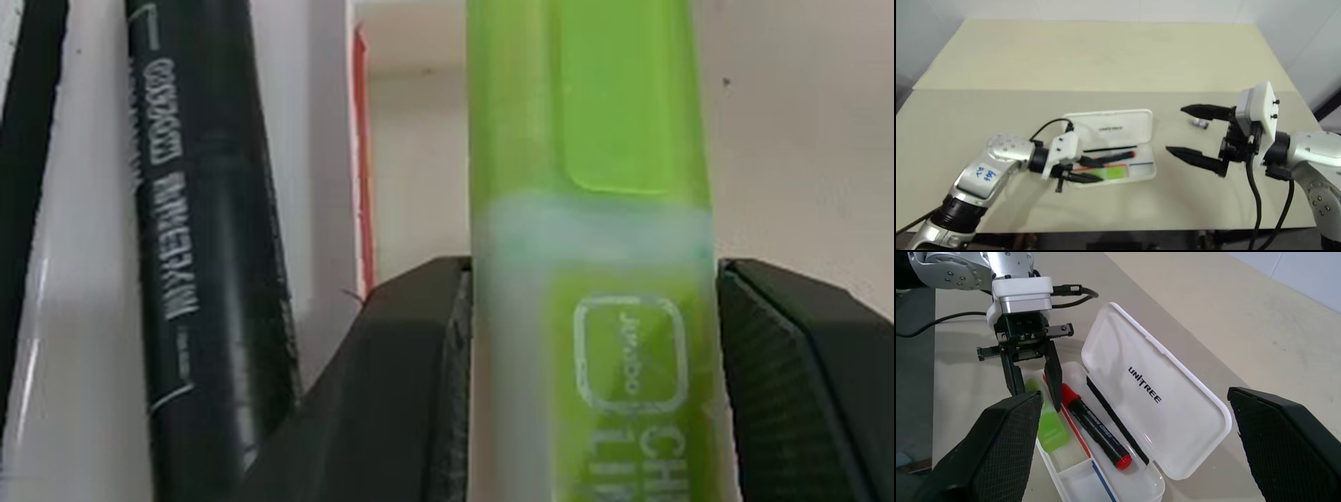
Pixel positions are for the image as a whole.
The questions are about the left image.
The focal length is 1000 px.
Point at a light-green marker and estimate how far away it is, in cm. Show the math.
Location: (598, 395)
Edge pixels: (481, 376), (715, 363)
Span in pixels = √((715 − 481)² + (376 − 363)²) = 234 px
Actual span ≈ 2.1 cm
Distance from the camera = focal length × actual span ÷ span in pixels = 1000 × 2.1 ÷ 234 = 9.0 cm
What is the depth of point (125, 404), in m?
0.13
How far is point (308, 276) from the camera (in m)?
0.13
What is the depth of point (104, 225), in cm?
13.8
